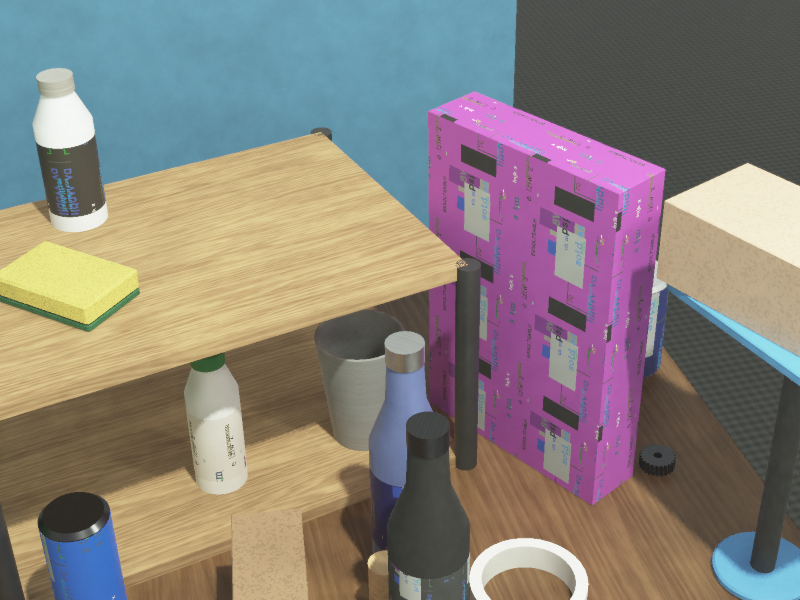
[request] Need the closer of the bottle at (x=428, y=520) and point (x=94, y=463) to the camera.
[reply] bottle at (x=428, y=520)
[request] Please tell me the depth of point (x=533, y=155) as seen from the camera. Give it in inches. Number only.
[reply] 40.5
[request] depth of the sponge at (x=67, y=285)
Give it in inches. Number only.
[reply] 40.1
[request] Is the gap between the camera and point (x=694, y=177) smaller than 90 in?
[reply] No.
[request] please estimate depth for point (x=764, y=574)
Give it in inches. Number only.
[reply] 41.8
